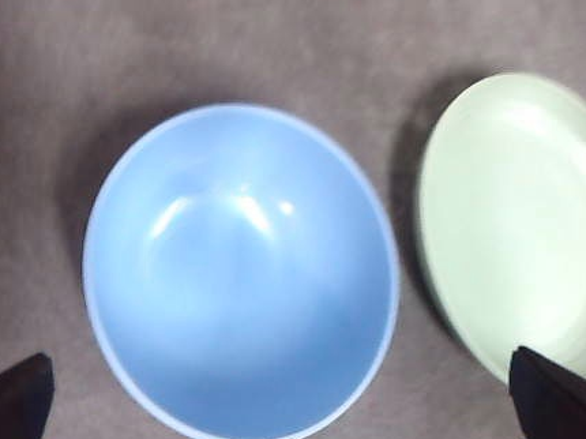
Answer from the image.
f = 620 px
Compute the distance along the gripper's forward axis from the finger tips to the bowl at (240, 274). Reply in plain English.
Answer: It's 0.164 meters.
Current distance from fingertips to the plate at (536, 225)? Reply in plain English.
Answer: It's 0.316 meters.
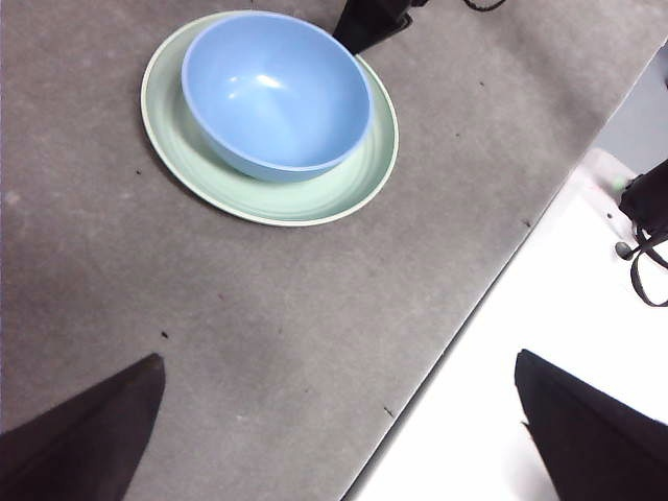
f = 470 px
Compute the distance along the gripper's forward axis from the finger tips to the blue bowl at (273, 94). Reply in plain English.
Answer: It's 0.315 meters.
